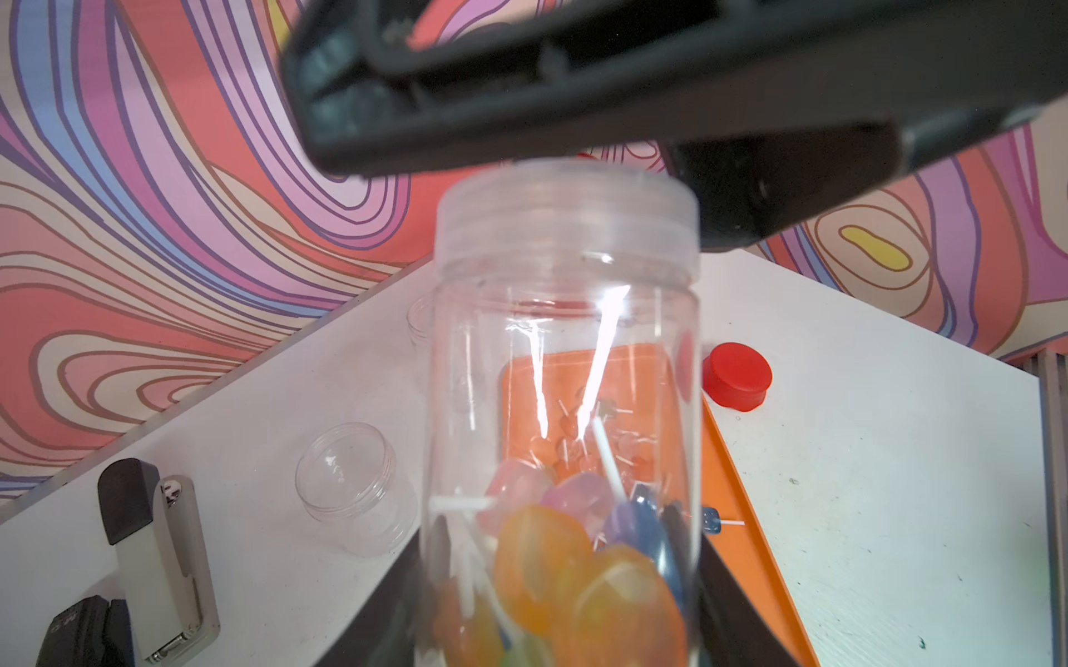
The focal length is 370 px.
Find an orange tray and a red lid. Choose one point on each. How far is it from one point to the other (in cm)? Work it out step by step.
Orange tray: pixel (743, 547), depth ≈ 31.5 cm
Red lid: pixel (736, 371), depth ≈ 40.5 cm
Gap in the image plane ≈ 13.6 cm
Depth gap = 40.5 - 31.5 = 9.0 cm
Distance = √(gap in the image plane² + depth gap²) = √(13.6² + 9.0²) = 16.3 cm
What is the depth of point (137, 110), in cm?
31.4
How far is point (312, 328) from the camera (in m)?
0.493
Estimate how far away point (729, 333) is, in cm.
47.9
